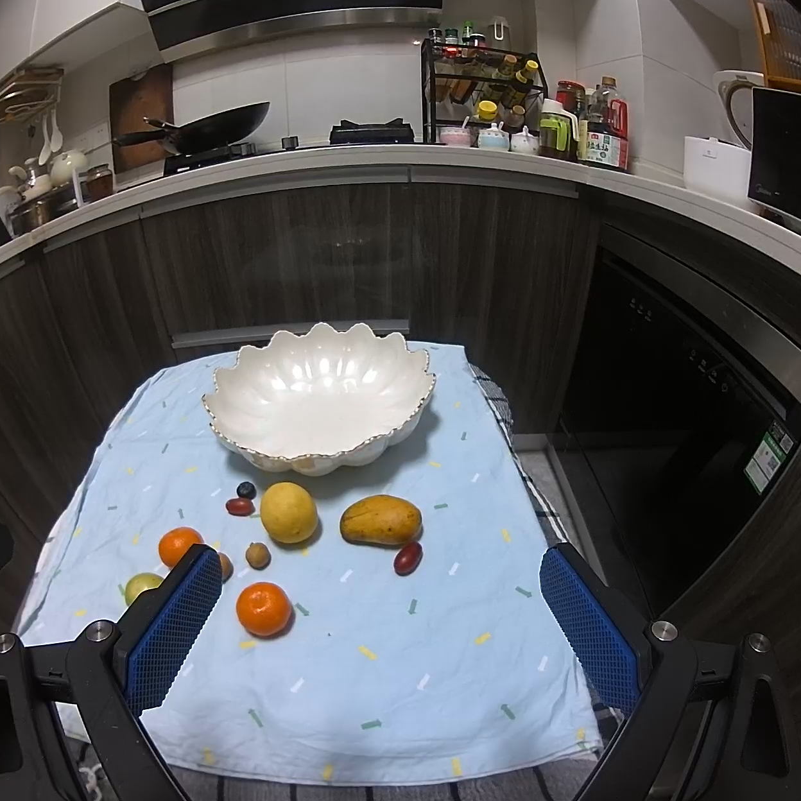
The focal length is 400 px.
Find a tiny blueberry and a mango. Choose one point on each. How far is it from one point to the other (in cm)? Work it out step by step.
Tiny blueberry: at (246, 488), depth: about 41.2 cm
Mango: at (380, 518), depth: about 35.0 cm
Difference in the image plane: about 14.7 cm
Depth difference = 41.2 - 35.0 = 6.2 cm
Distance = sqrt(difference in the image plane^2 + depth difference^2) = sqrt(14.7^2 + 6.2^2) = 16.0 cm
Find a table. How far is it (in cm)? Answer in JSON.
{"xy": [439, 663], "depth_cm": 26.8}
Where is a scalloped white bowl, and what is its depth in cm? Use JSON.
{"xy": [318, 400], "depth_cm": 54.3}
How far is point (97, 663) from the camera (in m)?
0.052
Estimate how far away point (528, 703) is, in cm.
23.5
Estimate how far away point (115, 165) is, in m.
0.935
